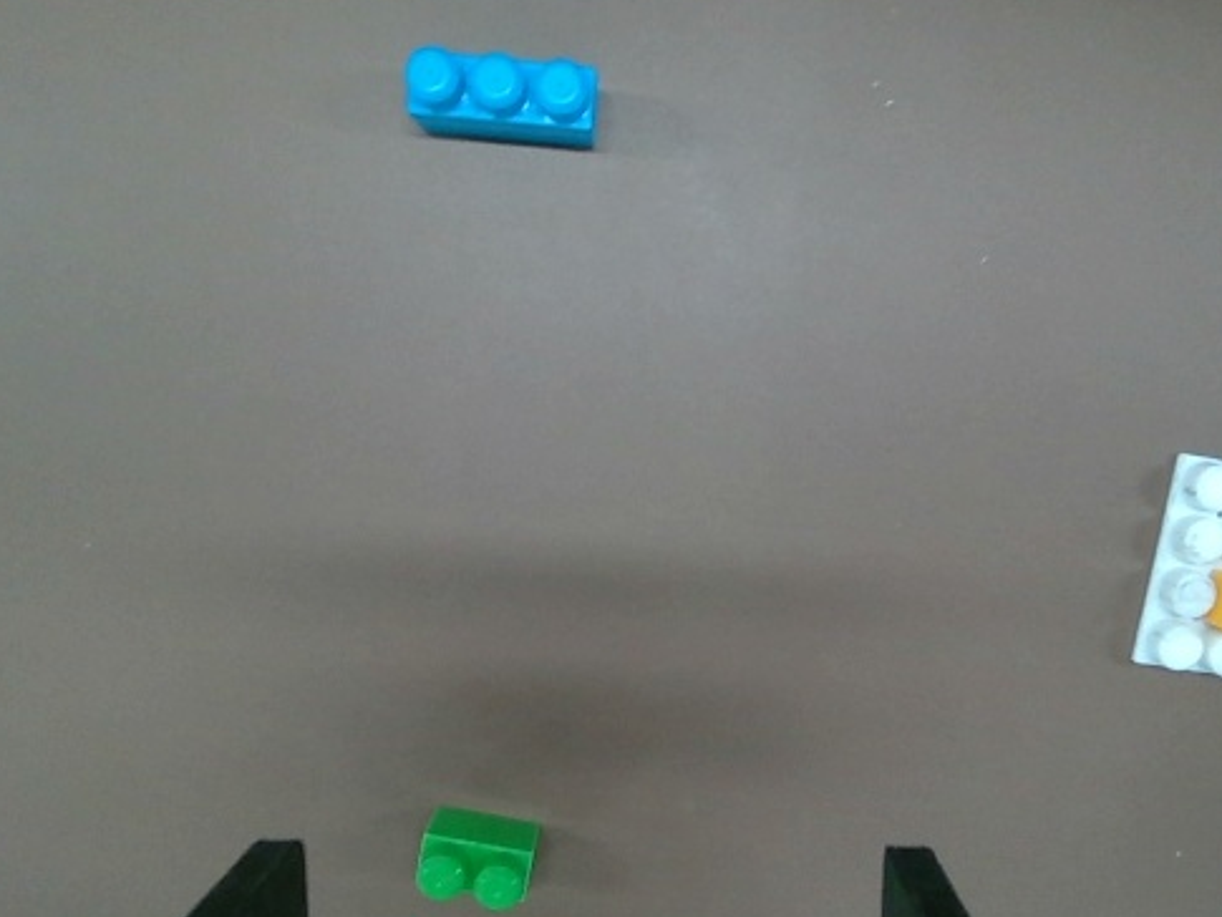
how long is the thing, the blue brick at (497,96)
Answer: 92 millimetres.
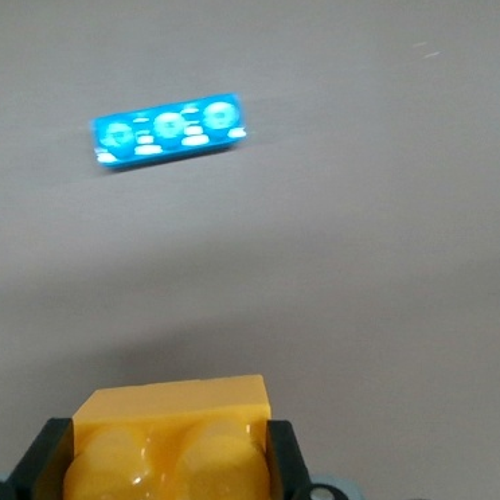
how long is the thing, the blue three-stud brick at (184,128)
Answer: 93 millimetres.
